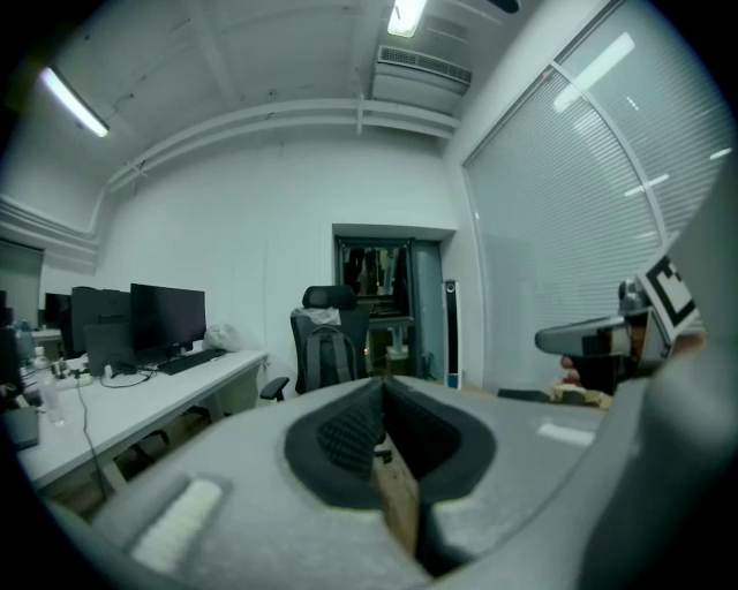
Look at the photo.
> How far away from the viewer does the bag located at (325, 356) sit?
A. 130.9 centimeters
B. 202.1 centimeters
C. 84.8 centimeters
C
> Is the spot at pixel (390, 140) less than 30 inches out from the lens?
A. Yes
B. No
B
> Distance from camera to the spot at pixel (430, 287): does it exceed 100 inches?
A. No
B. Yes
A
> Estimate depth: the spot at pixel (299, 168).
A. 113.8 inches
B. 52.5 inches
B
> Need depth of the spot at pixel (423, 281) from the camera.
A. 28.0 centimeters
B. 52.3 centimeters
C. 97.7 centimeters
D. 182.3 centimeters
D
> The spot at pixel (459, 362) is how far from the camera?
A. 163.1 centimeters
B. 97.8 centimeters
B
